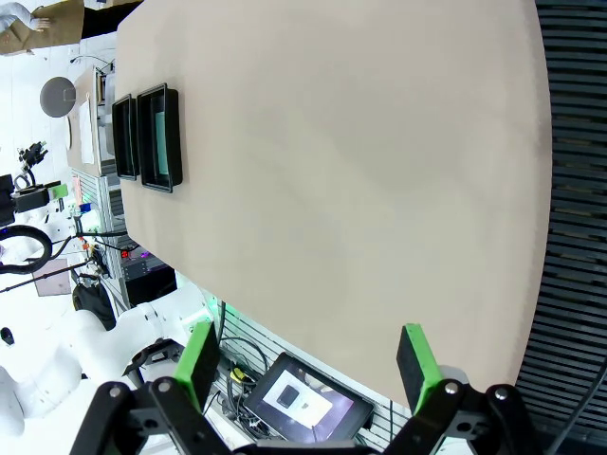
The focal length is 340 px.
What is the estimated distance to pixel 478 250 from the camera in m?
0.26

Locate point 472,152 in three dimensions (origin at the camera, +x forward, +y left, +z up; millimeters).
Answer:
(242, -135, 67)

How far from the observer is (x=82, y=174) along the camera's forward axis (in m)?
1.83

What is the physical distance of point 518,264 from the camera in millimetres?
236

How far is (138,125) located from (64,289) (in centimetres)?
263.5

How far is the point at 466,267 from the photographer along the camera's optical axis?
269mm

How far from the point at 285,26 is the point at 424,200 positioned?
0.25 meters

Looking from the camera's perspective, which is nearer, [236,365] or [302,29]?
[302,29]

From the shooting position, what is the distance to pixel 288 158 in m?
0.38

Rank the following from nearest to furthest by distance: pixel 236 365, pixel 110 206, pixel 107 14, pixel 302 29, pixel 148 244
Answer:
pixel 302 29
pixel 148 244
pixel 236 365
pixel 110 206
pixel 107 14

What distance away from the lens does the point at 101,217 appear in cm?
162.2

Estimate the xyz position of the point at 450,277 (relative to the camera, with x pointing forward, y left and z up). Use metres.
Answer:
(0.282, -0.131, -0.036)

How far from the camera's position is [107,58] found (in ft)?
8.62

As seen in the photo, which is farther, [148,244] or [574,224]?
[148,244]

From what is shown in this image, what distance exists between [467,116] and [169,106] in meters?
0.47

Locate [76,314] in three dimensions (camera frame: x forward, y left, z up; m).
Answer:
(0.743, 0.602, -0.206)

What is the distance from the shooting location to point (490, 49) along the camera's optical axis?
205mm

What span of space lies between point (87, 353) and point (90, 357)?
0.01 metres

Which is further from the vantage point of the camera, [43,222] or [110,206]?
[43,222]

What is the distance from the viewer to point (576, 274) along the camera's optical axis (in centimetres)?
18.5

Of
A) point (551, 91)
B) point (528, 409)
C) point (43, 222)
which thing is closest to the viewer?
point (551, 91)

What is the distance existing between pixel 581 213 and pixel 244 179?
0.39 metres

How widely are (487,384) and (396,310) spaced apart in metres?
0.12
